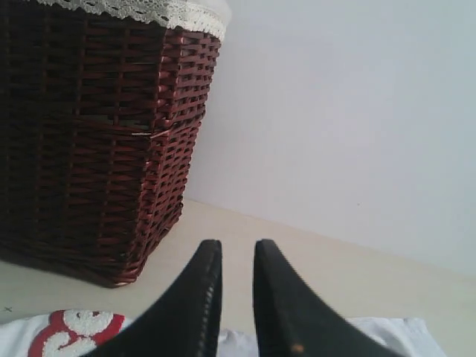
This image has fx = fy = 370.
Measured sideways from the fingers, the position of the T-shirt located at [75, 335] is 14 centimetres to the left.
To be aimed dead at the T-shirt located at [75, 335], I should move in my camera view down.
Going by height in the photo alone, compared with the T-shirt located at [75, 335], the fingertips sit higher.
